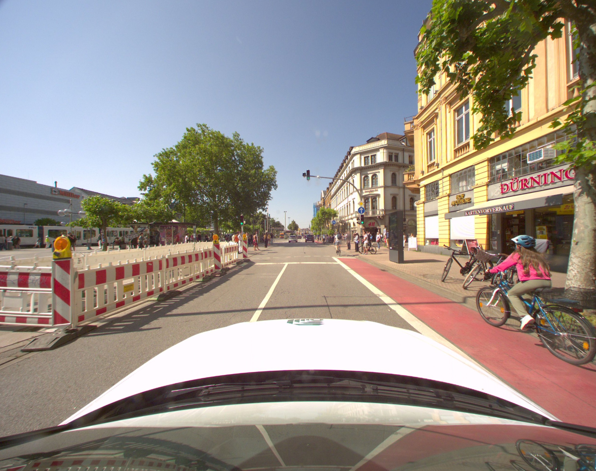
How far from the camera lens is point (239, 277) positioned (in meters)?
8.03

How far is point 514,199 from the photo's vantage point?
29.0ft

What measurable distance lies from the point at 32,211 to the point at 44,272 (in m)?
79.8

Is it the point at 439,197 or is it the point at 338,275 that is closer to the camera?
the point at 338,275

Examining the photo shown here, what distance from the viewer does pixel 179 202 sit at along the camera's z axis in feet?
95.1

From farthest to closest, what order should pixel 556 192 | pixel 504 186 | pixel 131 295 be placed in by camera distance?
pixel 504 186 > pixel 556 192 > pixel 131 295

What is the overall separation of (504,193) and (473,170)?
2.83m

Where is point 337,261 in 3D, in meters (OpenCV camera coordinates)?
(2.00, 1.50, 12.47)

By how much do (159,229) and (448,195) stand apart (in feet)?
88.2

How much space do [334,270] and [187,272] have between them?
5.44 m

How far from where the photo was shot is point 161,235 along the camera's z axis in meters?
24.4

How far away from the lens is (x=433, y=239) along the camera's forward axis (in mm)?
16600

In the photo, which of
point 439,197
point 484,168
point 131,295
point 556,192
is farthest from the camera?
point 439,197

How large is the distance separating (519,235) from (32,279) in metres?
16.6

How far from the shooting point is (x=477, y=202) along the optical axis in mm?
11761

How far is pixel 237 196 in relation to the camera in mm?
31643

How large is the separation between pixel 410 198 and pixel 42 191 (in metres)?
86.8

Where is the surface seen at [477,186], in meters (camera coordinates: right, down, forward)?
(9.23, -2.49, 11.75)

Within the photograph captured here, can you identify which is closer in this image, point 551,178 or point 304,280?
point 304,280

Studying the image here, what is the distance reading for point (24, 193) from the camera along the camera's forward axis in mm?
52927

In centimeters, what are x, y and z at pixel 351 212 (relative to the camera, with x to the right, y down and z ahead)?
(939, -419, 4291)

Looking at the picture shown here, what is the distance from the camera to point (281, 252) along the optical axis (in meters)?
18.6
